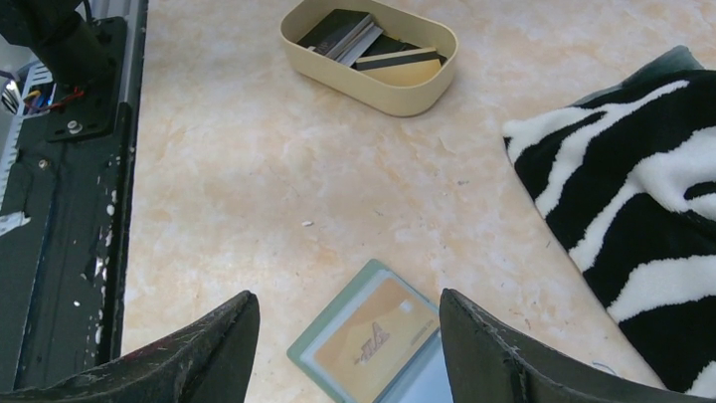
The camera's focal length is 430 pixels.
What is the projected distance from the fingertips to the yellow-orange card at <364, 353> along the approach direction?
(A) 26.7 cm (B) 6.1 cm (C) 12.7 cm (D) 2.9 cm
(B)
For the yellow-orange card at <364, 353>, what's the left/right correction for the gripper (centimetres)?
0.7 cm to the right
